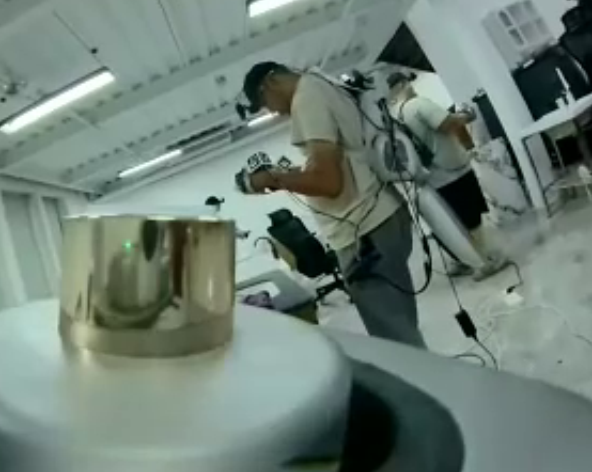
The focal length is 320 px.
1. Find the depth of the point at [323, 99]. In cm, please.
Somewhere near 115.9 centimetres.
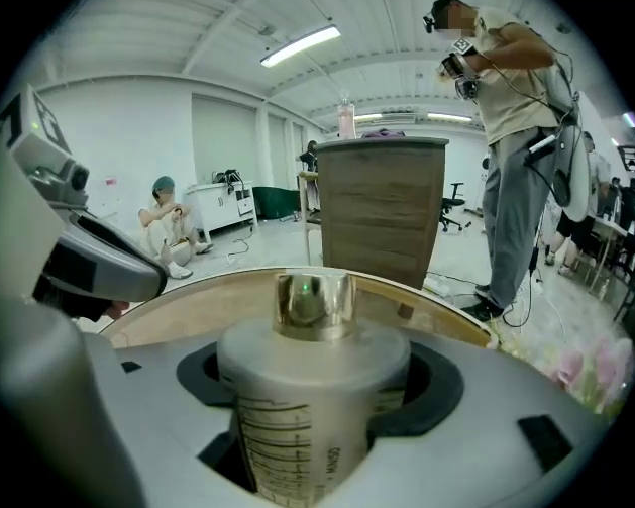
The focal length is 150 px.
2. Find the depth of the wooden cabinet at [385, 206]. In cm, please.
Somewhere near 50.6 centimetres.
